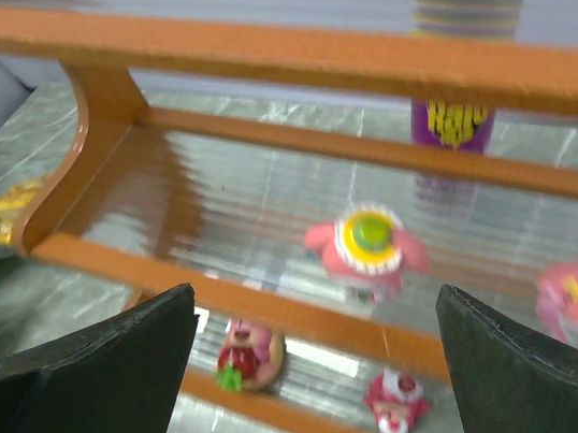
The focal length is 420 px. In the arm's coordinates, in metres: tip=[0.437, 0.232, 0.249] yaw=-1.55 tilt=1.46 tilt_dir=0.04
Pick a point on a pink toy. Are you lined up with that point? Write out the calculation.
Pink toy: at (366, 249)
Spot straight below the gripper: (370, 415)
Gap right in the image ≈ 0.017 m
Gap up in the image ≈ 0.033 m
Image right, in the arm's axes = (cos(yaw), sin(yaw)) = (cos(-1.55), sin(-1.55)) = (0.021, -1.000)
Image up, in the arm's axes = (-sin(yaw), cos(yaw)) = (1.000, 0.021)
Move = gap right × image right + gap up × image up = 0.017 × (0.021, -1.000) + 0.033 × (1.000, 0.021) = (0.033, -0.016) m
Target = tip + move = (0.437, 0.232) + (0.033, -0.016) = (0.470, 0.216) m
Distance to move = √(0.033² + (-0.016)²) = 0.037 m
Lined up (within 0.02 m)? 0.037 ≥ 0.02, so no
